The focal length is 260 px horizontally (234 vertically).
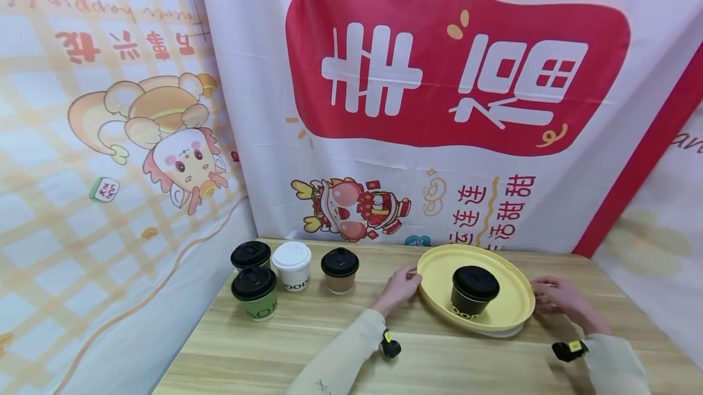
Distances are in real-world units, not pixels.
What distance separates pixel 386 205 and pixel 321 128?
0.960ft

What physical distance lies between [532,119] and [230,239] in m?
0.82

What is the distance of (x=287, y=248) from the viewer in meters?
0.63

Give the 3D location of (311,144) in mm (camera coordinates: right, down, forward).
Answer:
(-115, -148, 665)

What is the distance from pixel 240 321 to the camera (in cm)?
58.7

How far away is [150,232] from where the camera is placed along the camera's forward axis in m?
0.49

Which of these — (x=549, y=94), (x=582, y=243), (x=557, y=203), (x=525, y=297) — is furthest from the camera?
(x=582, y=243)

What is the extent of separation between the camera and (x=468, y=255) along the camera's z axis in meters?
0.70

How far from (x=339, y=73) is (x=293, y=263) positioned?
1.581 feet

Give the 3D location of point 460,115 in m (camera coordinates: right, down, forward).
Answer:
(0.237, -0.208, 0.605)

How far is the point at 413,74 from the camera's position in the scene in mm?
543

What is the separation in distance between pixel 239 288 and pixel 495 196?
654mm

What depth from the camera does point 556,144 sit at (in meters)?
0.59

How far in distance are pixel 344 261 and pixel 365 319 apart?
0.15 m

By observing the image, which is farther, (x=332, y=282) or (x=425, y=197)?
(x=425, y=197)

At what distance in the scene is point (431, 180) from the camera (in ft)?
2.32

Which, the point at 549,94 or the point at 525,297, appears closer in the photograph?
the point at 549,94

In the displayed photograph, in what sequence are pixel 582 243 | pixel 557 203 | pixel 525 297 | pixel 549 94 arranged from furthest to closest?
pixel 582 243 > pixel 557 203 > pixel 525 297 > pixel 549 94

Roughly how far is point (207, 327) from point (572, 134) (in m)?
0.92

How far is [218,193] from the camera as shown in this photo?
0.66m

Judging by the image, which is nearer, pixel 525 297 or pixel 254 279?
pixel 254 279

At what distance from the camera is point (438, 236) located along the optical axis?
32.53 inches

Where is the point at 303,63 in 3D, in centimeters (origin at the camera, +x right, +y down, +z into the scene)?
(-11.5, -31.5, 56.1)
